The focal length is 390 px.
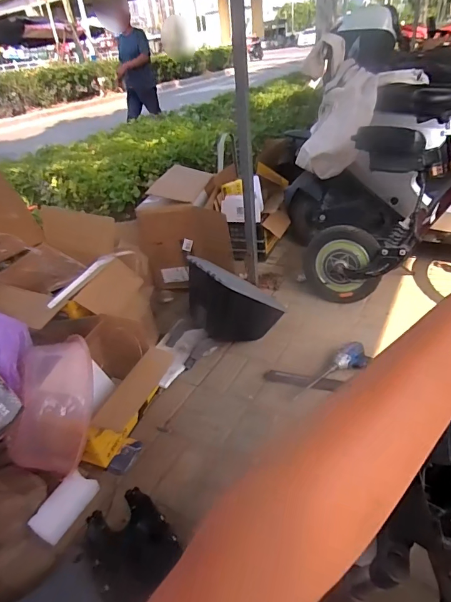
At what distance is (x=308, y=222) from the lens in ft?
6.763

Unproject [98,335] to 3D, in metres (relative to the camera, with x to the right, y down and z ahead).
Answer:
(-0.401, 0.109, 1.245)

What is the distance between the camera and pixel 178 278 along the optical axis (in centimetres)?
189.2

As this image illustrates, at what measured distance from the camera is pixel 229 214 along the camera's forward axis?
1.963 m

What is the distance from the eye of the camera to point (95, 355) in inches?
50.84

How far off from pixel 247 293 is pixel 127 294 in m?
0.422

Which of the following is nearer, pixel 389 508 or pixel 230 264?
pixel 389 508

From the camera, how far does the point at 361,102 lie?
5.054ft

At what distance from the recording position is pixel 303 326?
4.914ft

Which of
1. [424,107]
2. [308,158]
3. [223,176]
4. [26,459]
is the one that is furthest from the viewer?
[223,176]

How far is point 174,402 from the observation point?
1.277 metres

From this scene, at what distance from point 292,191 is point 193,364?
1.060 meters

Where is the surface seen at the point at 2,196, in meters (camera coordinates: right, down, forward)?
(-0.760, -0.357, 1.346)

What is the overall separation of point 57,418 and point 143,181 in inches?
58.39

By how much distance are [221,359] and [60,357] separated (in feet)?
1.866

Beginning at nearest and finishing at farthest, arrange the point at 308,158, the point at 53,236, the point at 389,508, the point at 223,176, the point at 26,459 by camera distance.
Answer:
the point at 389,508, the point at 26,459, the point at 53,236, the point at 308,158, the point at 223,176

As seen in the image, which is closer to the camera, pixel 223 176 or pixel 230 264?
pixel 230 264

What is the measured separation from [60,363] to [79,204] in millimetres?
1488

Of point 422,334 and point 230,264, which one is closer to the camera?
point 422,334

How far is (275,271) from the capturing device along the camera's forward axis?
6.452 ft

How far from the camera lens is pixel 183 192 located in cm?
182.3

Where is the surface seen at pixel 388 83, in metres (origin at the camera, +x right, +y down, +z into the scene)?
(0.631, -0.842, 1.529)

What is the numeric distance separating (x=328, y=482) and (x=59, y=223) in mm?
1498
